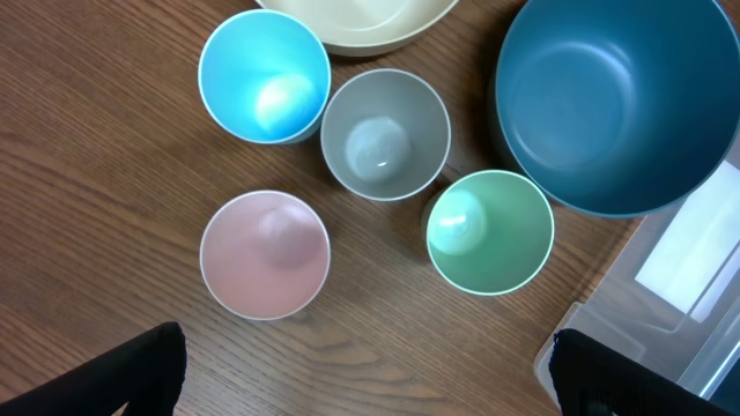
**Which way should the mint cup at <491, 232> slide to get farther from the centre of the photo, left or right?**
right

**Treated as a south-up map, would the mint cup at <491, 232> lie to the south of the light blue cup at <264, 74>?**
no

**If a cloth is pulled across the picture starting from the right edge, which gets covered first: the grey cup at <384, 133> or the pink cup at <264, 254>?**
the grey cup

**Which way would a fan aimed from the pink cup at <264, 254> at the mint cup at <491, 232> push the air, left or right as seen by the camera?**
right

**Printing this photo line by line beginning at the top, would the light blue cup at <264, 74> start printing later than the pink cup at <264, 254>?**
no

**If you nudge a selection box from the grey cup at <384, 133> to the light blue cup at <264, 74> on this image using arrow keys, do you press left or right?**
left

